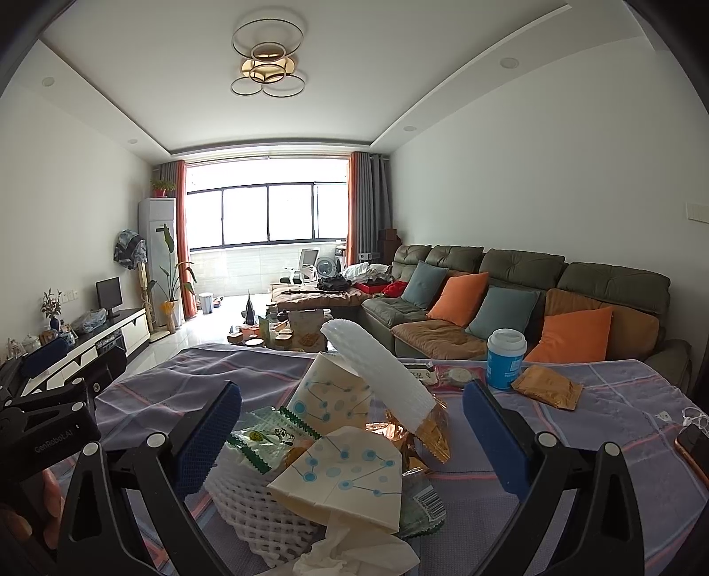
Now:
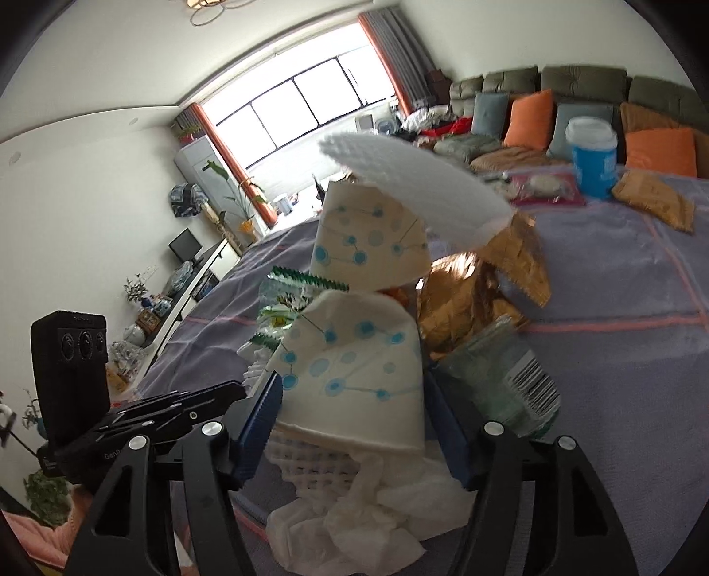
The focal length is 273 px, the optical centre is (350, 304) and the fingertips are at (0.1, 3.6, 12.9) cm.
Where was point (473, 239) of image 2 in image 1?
[410, 423]
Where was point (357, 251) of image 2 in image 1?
[326, 412]
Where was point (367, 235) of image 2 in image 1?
[334, 403]
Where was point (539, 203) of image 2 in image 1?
[453, 390]
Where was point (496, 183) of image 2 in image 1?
[422, 370]
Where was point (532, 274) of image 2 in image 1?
[439, 443]
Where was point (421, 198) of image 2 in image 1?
[387, 393]
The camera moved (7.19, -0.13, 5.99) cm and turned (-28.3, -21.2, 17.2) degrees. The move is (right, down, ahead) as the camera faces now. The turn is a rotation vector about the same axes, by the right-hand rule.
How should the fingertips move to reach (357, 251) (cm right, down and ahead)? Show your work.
In image 1: (326, 412)
Lens distortion: small
Without the rotation = (326, 412) rotated by (28.3, 21.2, -17.2) degrees = (441, 261)
Disparity in x = 441 - 357 = 84 px
Pixels from centre = 441 - 350 = 91 px
Depth = (focal length * move right - pixels from centre * move ahead) / disparity = (273 * 7.19 - 91 * 5.99) / 84 = (1962.87 - 545.09) / 84 = 1417.78 / 84 = 16.9 cm
Right of the camera = (x - centre x) * depth / focal length = (357 - 350) * 16.9 / 273 = 0.4 cm
Down from the camera = (y - centre y) * depth / focal length = (251 - 304) * 16.9 / 273 = -3.3 cm
Offset = (right, down, depth) - fingertips = (0.4, -3.3, 16.9) - (0.1, 3.6, 12.9) = (0.3, -6.9, 4.0) cm
If I closed now, would that point be between the fingertips? no
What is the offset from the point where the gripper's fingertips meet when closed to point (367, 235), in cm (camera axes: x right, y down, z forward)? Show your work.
In image 1: (334, 403)
Lens distortion: small
Without the rotation = (334, 403) rotated by (28.3, 21.2, -17.2) degrees = (447, 250)
Disparity in x = 447 - 367 = 80 px
Pixels from centre = 447 - 350 = 97 px
Depth = (focal length * move right - pixels from centre * move ahead) / disparity = (273 * 7.19 - 97 * 5.99) / 80 = (1962.87 - 581.03) / 80 = 1381.84 / 80 = 17.3 cm
Right of the camera = (x - centre x) * depth / focal length = (367 - 350) * 17.3 / 273 = 1.1 cm
Down from the camera = (y - centre y) * depth / focal length = (235 - 304) * 17.3 / 273 = -4.4 cm
Offset = (right, down, depth) - fingertips = (1.1, -4.4, 17.3) - (0.1, 3.6, 12.9) = (1.0, -8.0, 4.4) cm
If I closed now, would that point be between the fingertips? no
